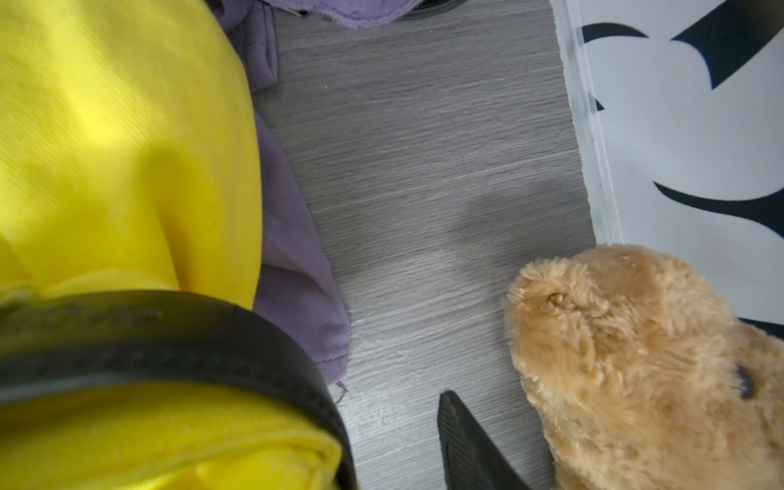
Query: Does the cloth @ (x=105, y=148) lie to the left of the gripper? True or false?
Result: True.
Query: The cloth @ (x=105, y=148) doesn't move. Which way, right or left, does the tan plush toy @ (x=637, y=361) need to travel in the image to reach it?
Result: Left.
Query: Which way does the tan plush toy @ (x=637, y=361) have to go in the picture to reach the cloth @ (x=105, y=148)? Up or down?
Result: Up.
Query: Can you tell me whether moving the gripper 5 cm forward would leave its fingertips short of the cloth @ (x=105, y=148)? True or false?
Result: False.
